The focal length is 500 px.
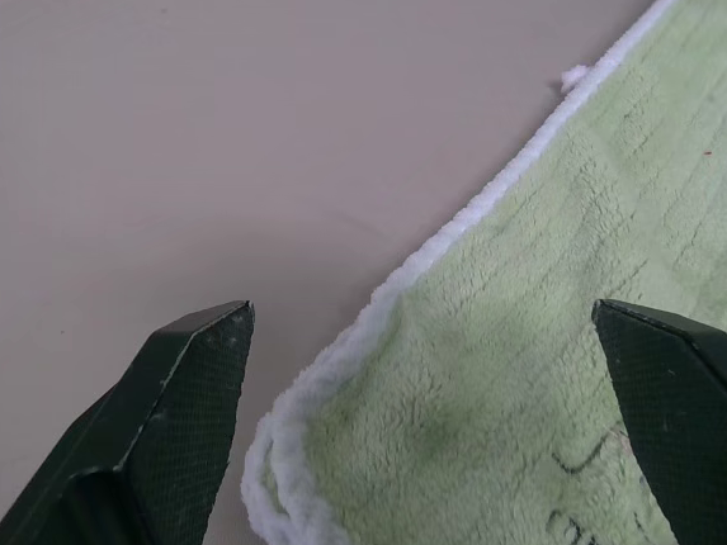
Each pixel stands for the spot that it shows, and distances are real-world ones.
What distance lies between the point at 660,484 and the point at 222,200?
0.15 meters

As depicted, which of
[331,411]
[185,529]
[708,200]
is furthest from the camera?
[708,200]

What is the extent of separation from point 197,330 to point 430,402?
71 millimetres

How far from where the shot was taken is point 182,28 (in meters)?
0.21

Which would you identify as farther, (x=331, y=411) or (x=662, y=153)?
(x=662, y=153)

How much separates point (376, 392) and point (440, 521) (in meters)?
0.03

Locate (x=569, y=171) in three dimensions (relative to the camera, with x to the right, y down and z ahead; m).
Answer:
(0.070, -0.035, 0.169)

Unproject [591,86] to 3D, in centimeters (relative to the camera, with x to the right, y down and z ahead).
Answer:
(8.8, -7.2, 18.9)

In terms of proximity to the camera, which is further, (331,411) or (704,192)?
(704,192)

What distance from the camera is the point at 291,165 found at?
0.609 feet

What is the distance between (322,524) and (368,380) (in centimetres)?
3.4

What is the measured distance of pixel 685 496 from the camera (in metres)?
0.07

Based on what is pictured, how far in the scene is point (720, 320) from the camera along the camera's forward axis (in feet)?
0.48

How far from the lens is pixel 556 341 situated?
141mm

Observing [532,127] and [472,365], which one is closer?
[472,365]

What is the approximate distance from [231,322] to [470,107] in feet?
0.49

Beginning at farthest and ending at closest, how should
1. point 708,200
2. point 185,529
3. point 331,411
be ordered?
point 708,200
point 331,411
point 185,529

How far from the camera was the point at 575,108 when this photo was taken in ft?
0.60

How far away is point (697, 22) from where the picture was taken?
0.693 ft

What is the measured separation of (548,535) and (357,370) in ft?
0.19

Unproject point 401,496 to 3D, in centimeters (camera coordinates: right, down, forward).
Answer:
(0.9, 5.0, 11.2)

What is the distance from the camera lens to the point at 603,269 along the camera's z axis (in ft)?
0.50

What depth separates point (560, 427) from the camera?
12.8cm
